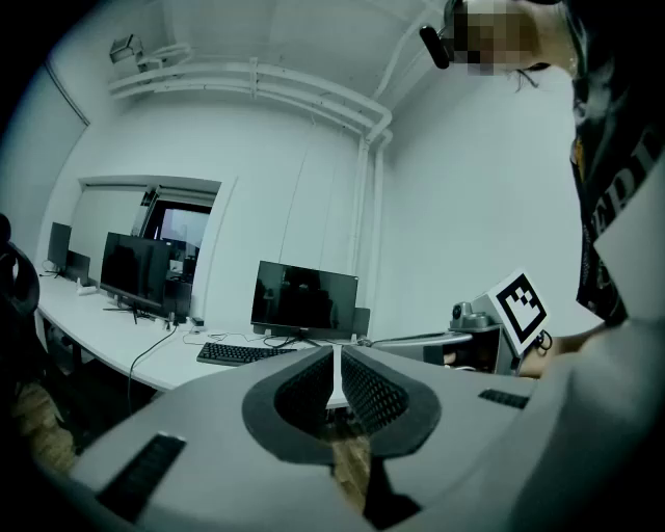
Compare pixel (472, 196) with the keyboard at (237, 354): which one is closer to the camera?

keyboard at (237, 354)

Can you see whether pixel (272, 192) or pixel (367, 203) is farther from the camera?

pixel (367, 203)

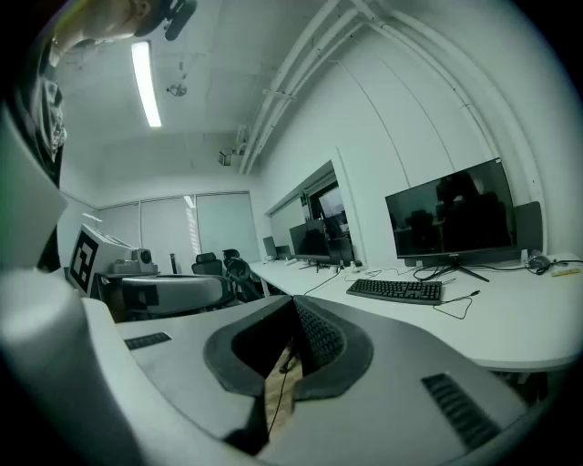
Compare the keyboard at (396, 290) with pixel (288, 215): which one is closer to the camera?

keyboard at (396, 290)

Can you see whether pixel (243, 228) or pixel (291, 158) is farther from the camera?

pixel (243, 228)

